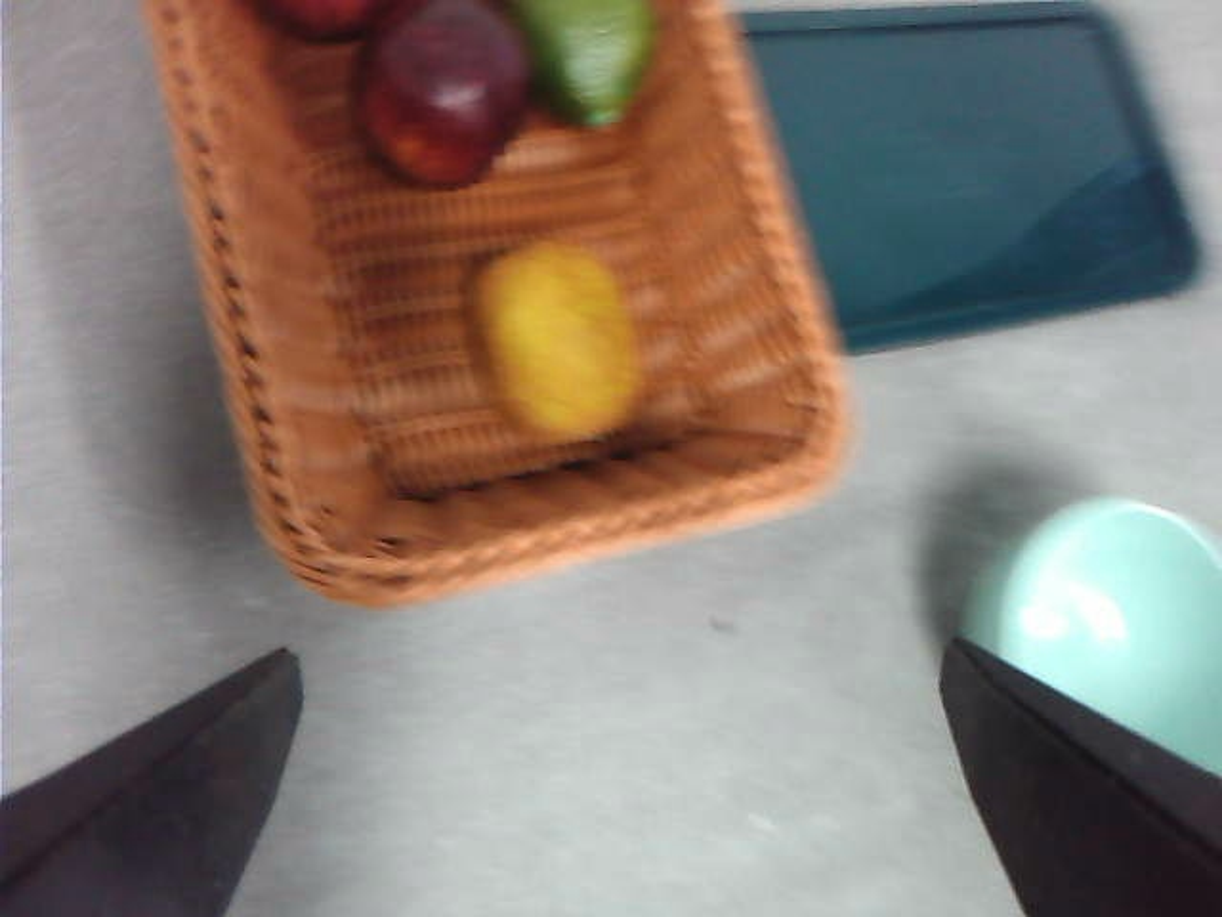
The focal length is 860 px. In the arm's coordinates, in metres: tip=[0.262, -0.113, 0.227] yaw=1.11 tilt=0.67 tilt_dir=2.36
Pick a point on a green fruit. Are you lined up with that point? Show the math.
Green fruit: at (592, 46)
Where the gripper would land if it went straight down: (493, 692)
Error right in the picture ≈ 0.022 m
Error up in the picture ≈ 0.226 m
Picture right, in the arm's axes = (cos(yaw), sin(yaw)) = (cos(1.11), sin(1.11)) = (0.445, 0.896)
Picture up, in the arm's axes = (-sin(yaw), cos(yaw)) = (-0.896, 0.445)
Move = error right × picture right + error up × picture up = 0.022 × (0.445, 0.896) + 0.226 × (-0.896, 0.445) = (-0.193, 0.120) m
Target = tip + move = (0.262, -0.113) + (-0.193, 0.120) = (0.069, 0.007) m
Distance to move = √((-0.193)² + 0.120²) = 0.227 m
Lined up (within 0.02 m)? 0.227 ≥ 0.02, so no
